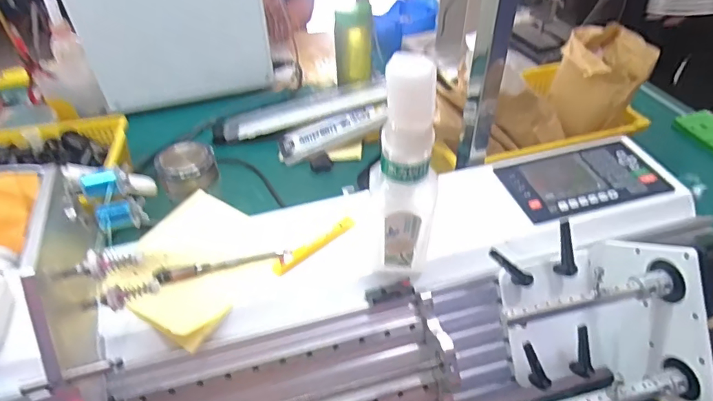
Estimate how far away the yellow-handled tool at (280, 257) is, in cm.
47.1
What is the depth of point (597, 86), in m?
0.645
